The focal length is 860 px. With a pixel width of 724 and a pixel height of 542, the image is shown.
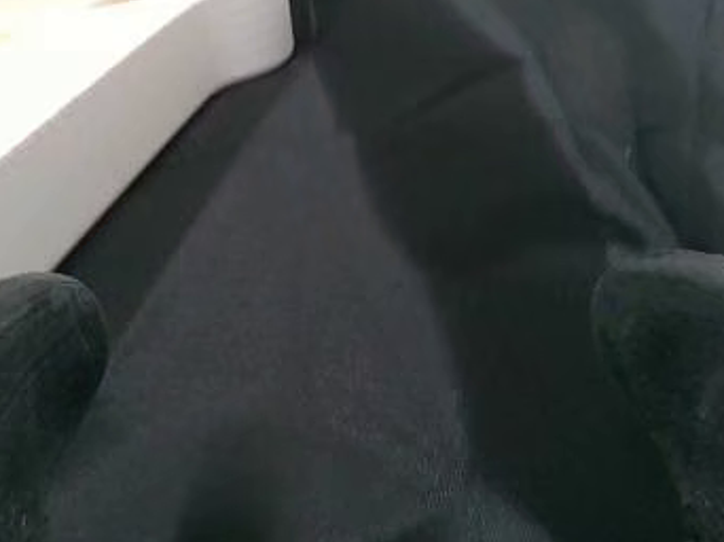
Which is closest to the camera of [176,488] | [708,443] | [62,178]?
[708,443]

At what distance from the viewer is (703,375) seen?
0.08 meters

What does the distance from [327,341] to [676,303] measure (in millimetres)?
87

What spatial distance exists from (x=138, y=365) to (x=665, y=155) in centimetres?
13.3

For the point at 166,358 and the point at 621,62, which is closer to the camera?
the point at 166,358

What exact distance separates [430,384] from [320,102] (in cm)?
13.6

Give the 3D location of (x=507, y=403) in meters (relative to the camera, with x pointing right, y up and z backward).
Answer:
(0.023, -0.021, -0.144)

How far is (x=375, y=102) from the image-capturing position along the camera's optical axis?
0.25 metres

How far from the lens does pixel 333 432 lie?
146mm

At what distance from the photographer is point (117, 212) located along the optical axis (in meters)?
0.22

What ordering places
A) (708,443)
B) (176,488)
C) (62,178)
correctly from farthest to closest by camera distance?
(62,178) > (176,488) > (708,443)

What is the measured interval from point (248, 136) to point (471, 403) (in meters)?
0.14

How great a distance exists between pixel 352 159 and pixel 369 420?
3.78 inches

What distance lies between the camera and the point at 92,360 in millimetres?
95

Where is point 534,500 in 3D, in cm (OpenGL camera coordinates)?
(2.4, -3.3, -12.7)

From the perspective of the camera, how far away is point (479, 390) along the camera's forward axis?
0.487 feet

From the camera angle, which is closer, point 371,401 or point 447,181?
point 371,401

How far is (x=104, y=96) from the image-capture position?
22.0 centimetres

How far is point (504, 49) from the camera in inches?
10.25

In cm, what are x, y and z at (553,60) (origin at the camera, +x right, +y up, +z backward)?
(5.7, 6.4, -25.9)

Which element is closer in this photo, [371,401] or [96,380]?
[96,380]

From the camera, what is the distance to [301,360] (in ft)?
0.53

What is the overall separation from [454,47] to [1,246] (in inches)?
6.16
